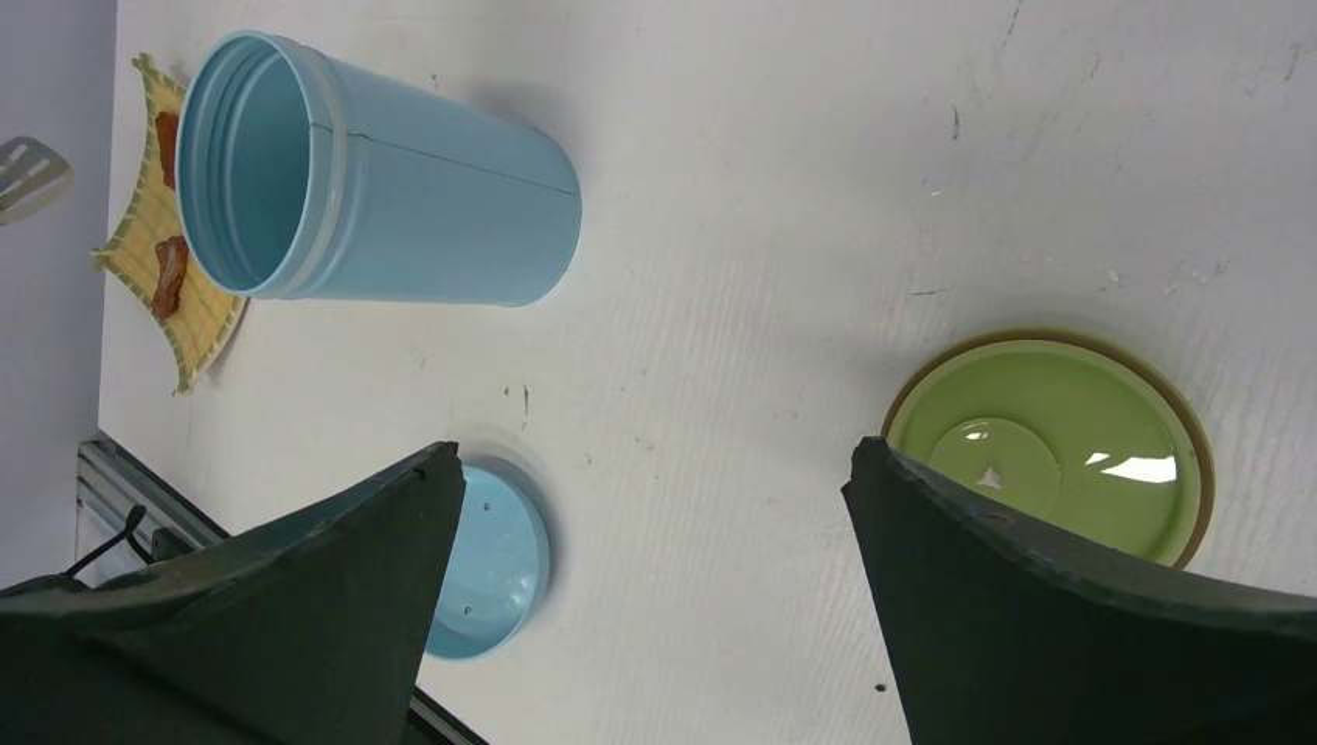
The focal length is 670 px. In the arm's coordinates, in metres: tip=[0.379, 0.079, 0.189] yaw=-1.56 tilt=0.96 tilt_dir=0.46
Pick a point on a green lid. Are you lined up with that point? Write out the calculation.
Green lid: pixel (1035, 412)
Where the gripper would land, going straight down: (862, 403)
Offset right in the image ~ 0.067 m
Offset up in the image ~ 0.000 m
Image right, in the arm's axes = (cos(yaw), sin(yaw)) = (cos(-1.56), sin(-1.56)) = (0.011, -1.000)
Image up, in the arm's axes = (-sin(yaw), cos(yaw)) = (1.000, 0.011)
Move = offset right * image right + offset up * image up = 0.067 * (0.011, -1.000) + 0.000 * (1.000, 0.011) = (0.001, -0.067) m
Target = tip + move = (0.379, 0.079) + (0.001, -0.067) = (0.380, 0.012) m
Length of the move = sqrt(0.001**2 + (-0.067)**2) = 0.067 m
Lined up (within 0.02 m)? 0.067 >= 0.02, so no
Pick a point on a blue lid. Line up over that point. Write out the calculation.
Blue lid: pixel (496, 578)
Where the gripper would land, going straight down: (862, 403)
Offset right in the image ~ -0.217 m
Offset up in the image ~ -0.115 m
Image right, in the arm's axes = (cos(yaw), sin(yaw)) = (cos(-1.56), sin(-1.56)) = (0.011, -1.000)
Image up, in the arm's axes = (-sin(yaw), cos(yaw)) = (1.000, 0.011)
Move = offset right * image right + offset up * image up = -0.217 * (0.011, -1.000) + (-0.115) * (1.000, 0.011) = (-0.117, 0.216) m
Target = tip + move = (0.379, 0.079) + (-0.117, 0.216) = (0.262, 0.295) m
Length of the move = sqrt((-0.117)**2 + 0.216**2) = 0.246 m
Lined up to begin with (within 0.02 m)? 0.246 >= 0.02, so no
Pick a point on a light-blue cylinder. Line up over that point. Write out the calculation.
Light-blue cylinder: pixel (368, 193)
Where the gripper would land, going straight down: (862, 403)
Offset right in the image ~ -0.154 m
Offset up in the image ~ 0.085 m
Image right, in the arm's axes = (cos(yaw), sin(yaw)) = (cos(-1.56), sin(-1.56)) = (0.011, -1.000)
Image up, in the arm's axes = (-sin(yaw), cos(yaw)) = (1.000, 0.011)
Move = offset right * image right + offset up * image up = -0.154 * (0.011, -1.000) + 0.085 * (1.000, 0.011) = (0.083, 0.155) m
Target = tip + move = (0.379, 0.079) + (0.083, 0.155) = (0.462, 0.234) m
Length of the move = sqrt(0.083**2 + 0.155**2) = 0.176 m
Lined up to begin with (within 0.02 m)? 0.176 >= 0.02, so no
